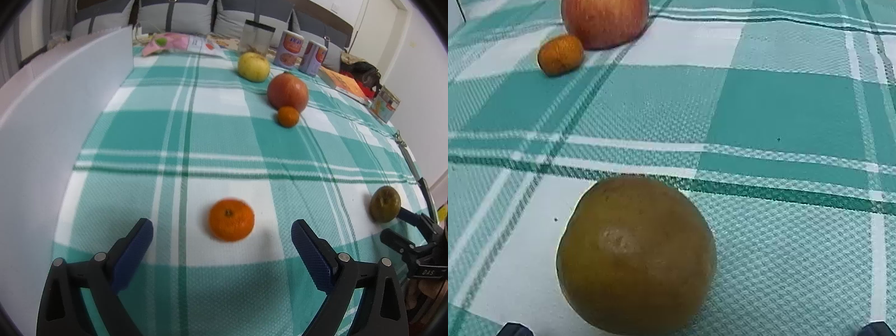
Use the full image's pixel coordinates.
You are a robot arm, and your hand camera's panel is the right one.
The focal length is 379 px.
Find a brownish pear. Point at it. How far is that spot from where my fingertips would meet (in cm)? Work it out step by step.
Where the fingertips would meet: pixel (696, 320), depth ~ 12.9 cm
Brownish pear: pixel (635, 255), depth ~ 9.3 cm
Ahead = object depth - fingertip depth = 9.3 - 12.9 = -3.6 cm
Right of the fingertips ~ -1.5 cm
Down from the fingertips ~ -2.7 cm
Total distance = sqrt(ahead**2 + right**2 + down**2) = sqrt((-3.6)**2 + (-1.5)**2 + (-2.7)**2) = 4.7 cm
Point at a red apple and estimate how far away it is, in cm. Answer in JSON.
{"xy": [605, 7], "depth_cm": 22.4}
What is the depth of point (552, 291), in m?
0.134
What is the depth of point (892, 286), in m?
0.120
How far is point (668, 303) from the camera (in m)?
0.098
